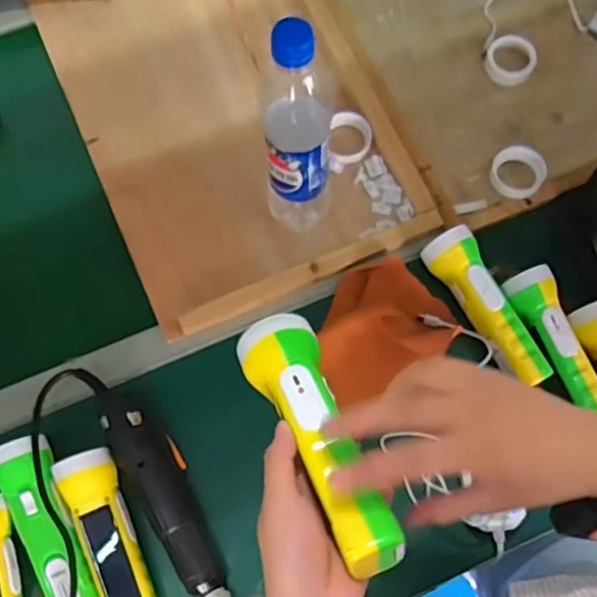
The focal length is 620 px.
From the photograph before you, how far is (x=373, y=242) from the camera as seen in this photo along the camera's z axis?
0.632 m

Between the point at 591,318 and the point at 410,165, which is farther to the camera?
the point at 410,165

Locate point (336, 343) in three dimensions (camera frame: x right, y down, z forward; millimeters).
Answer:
(39, 47, 624)

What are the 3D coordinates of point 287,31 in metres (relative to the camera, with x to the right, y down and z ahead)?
(-0.007, -0.181, 0.457)

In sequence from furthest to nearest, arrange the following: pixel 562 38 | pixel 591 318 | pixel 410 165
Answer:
pixel 562 38
pixel 410 165
pixel 591 318

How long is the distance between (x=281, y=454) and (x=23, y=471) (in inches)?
12.16

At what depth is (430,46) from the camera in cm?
74.6

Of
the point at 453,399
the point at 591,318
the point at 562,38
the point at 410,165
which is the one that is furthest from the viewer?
the point at 562,38

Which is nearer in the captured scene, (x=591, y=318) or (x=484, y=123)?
(x=591, y=318)

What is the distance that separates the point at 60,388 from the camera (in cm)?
60.1

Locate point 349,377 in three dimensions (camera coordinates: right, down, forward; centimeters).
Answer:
(5.2, 8.0, 61.9)

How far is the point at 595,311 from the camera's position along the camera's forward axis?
59.3 cm

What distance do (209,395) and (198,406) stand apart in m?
0.017

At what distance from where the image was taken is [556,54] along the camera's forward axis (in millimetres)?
754

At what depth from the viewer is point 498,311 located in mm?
582

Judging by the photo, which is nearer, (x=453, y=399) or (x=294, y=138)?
(x=453, y=399)

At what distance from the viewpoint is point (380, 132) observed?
26.95 inches

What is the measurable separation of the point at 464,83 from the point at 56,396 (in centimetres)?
54.9

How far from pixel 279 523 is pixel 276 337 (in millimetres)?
120

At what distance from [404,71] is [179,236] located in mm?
317

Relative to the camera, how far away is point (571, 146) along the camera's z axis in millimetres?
673

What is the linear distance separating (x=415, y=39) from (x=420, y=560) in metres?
0.573

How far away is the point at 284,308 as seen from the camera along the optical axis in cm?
63.0
